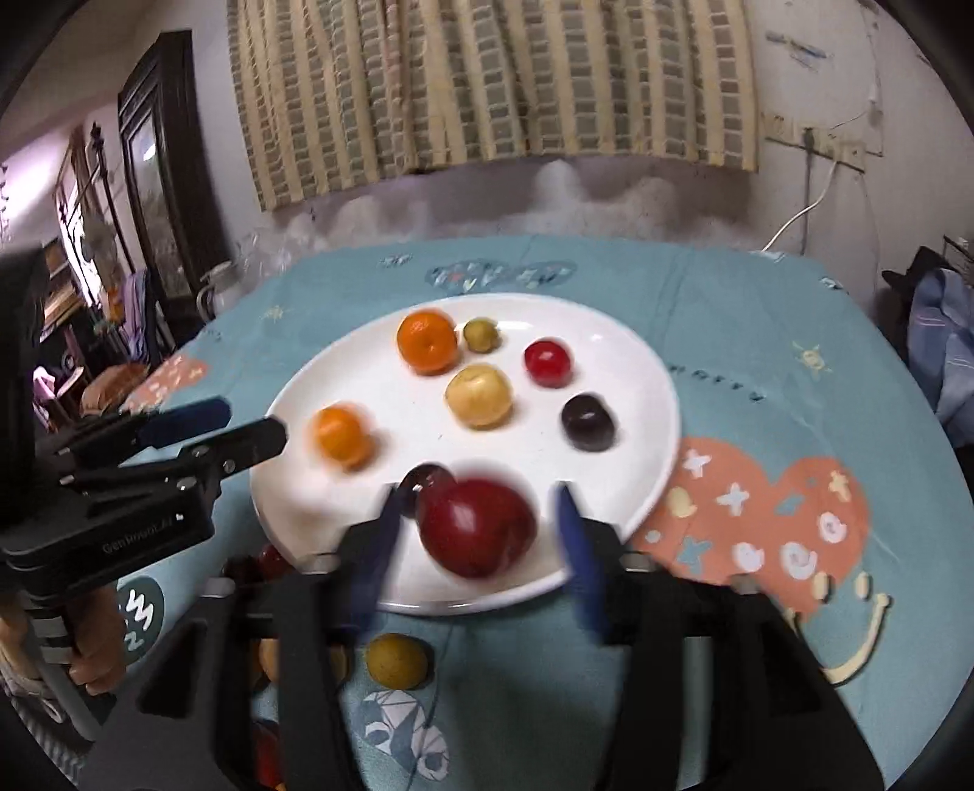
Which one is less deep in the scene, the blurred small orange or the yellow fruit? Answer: The yellow fruit.
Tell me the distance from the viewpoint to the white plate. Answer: About 21.9 centimetres.
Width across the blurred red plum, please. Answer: About 4.4 centimetres.
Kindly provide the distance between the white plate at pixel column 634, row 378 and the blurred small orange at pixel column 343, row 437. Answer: About 17.7 centimetres.
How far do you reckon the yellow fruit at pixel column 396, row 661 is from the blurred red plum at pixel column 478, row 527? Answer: About 6.7 centimetres.
